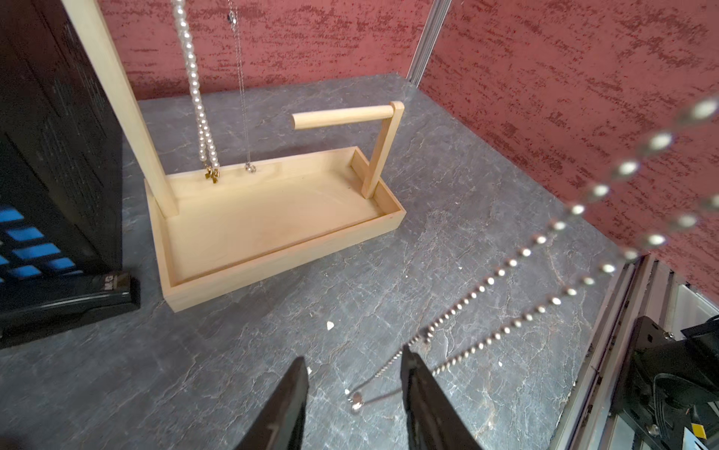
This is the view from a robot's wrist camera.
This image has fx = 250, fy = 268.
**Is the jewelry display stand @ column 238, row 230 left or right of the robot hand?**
Left!

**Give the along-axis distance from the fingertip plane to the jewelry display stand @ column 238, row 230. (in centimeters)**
Roughly 22.6 cm ahead of the tips.

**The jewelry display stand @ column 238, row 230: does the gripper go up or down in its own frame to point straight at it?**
Shift down.

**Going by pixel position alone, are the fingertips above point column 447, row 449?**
Yes.

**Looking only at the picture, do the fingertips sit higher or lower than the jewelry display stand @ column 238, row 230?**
The fingertips are lower in the picture.

